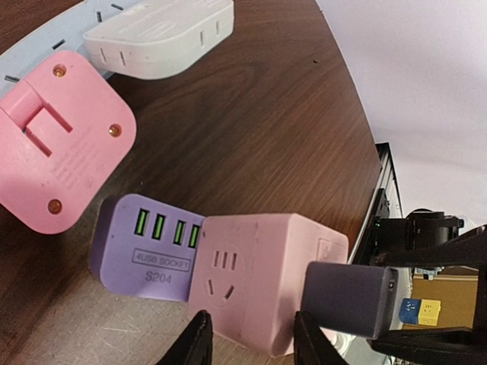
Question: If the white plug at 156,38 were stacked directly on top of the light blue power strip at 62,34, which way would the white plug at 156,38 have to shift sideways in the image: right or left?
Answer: left

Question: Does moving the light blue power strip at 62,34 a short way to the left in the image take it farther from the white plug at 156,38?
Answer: yes

